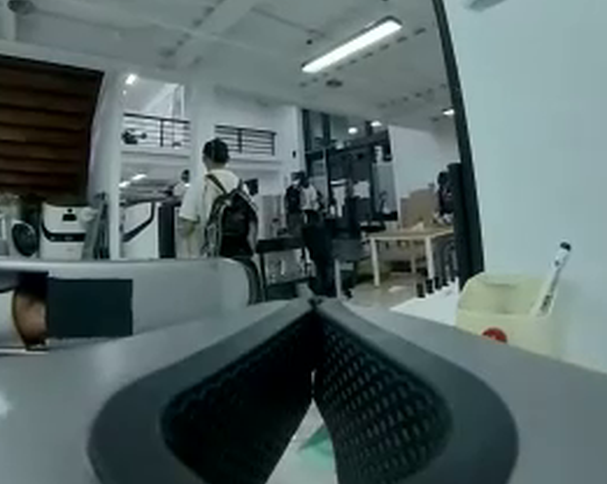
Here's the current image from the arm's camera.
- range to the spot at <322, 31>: 2.7 m
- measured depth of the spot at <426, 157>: 4.0 m
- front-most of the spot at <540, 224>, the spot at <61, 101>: The spot at <540, 224>
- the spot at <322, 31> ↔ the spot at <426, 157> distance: 2.0 m
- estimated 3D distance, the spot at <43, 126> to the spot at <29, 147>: 0.3 m
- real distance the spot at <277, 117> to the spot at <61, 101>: 2.3 m
